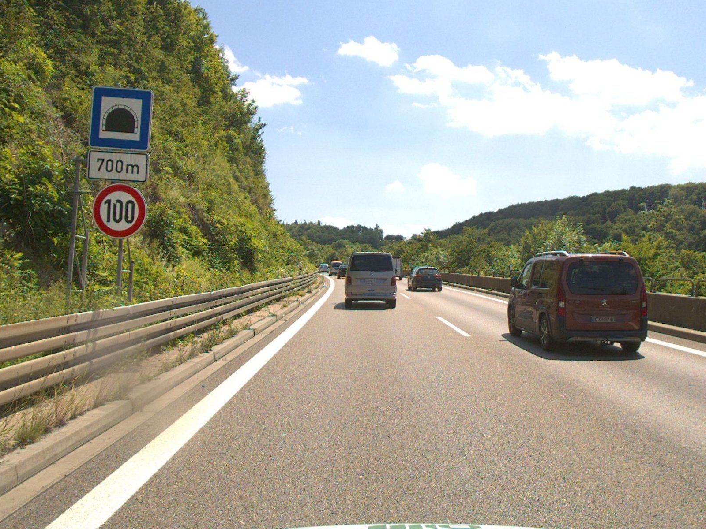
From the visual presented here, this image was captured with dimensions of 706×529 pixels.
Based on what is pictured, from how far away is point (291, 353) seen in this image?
1237 cm

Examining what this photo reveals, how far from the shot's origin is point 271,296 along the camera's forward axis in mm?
23914

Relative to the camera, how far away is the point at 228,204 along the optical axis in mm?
34681

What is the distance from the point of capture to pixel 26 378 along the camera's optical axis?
665cm

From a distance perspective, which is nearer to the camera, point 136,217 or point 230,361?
point 136,217

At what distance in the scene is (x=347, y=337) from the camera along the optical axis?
15016mm

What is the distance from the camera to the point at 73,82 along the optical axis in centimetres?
2060

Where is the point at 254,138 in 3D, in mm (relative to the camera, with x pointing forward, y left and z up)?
(77388, 10574, 12996)

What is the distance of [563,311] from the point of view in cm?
1218

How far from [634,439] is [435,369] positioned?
4296mm

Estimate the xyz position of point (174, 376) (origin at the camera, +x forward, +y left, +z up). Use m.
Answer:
(9.03, 2.23, -1.34)

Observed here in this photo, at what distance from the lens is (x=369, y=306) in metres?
26.6

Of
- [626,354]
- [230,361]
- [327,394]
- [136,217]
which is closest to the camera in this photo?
[327,394]

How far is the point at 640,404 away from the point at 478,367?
3.07m

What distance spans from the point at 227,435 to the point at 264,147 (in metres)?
72.3

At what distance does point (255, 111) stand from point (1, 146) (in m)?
60.4

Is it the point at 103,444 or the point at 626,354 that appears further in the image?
the point at 626,354

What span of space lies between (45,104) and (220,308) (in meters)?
7.76

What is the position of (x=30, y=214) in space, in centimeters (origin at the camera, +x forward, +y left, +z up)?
(1357, 600, 89)

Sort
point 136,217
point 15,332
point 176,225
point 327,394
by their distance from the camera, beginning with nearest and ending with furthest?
point 15,332 → point 327,394 → point 136,217 → point 176,225

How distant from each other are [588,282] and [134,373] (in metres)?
7.45

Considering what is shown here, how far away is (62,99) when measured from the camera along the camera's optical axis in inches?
891

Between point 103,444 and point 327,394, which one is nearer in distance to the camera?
point 103,444
